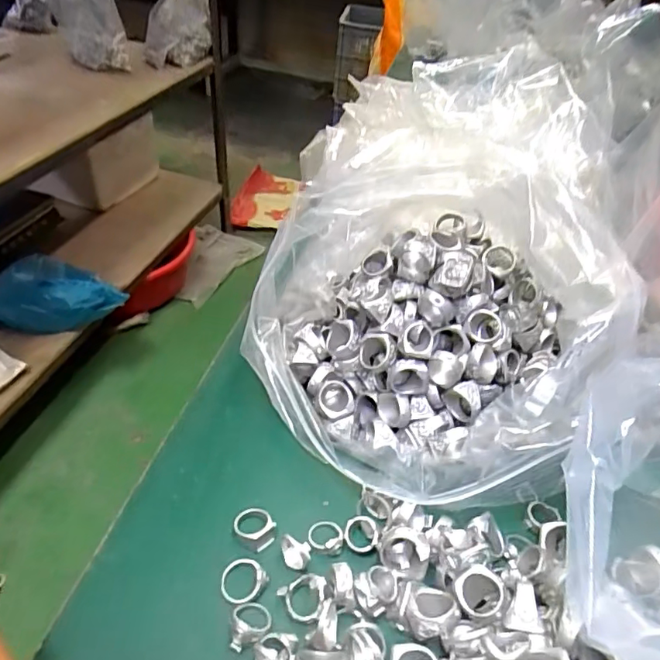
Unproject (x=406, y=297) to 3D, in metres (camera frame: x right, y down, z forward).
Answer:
(0.055, -0.023, 0.388)

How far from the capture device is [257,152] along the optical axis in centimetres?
226.9

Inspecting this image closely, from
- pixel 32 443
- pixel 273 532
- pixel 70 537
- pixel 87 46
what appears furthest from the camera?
pixel 87 46

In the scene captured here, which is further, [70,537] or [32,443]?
[32,443]

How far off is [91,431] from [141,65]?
0.881 m

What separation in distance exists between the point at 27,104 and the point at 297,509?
1223 millimetres

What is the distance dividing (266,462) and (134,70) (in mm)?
1271

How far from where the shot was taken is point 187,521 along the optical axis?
0.326 metres

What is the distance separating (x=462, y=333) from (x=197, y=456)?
0.664 ft

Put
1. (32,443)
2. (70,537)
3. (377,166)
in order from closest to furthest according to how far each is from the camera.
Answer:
(377,166), (70,537), (32,443)

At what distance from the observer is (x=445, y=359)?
14.13 inches

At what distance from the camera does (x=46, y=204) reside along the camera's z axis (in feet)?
4.196

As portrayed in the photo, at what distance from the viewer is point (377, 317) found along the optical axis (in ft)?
1.221

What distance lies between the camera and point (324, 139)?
60.7 cm

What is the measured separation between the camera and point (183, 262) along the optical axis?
56.11 inches

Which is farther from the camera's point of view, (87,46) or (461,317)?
(87,46)

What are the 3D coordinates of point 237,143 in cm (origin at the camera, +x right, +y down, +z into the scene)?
(-39.5, -79.5, 228.4)

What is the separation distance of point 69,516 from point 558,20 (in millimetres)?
1276

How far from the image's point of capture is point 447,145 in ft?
1.172

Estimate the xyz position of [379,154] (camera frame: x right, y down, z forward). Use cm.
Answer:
(3.4, -11.9, 36.4)

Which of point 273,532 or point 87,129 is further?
point 87,129

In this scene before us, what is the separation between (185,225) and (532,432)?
56.61 inches

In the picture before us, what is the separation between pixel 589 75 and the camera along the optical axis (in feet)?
2.399
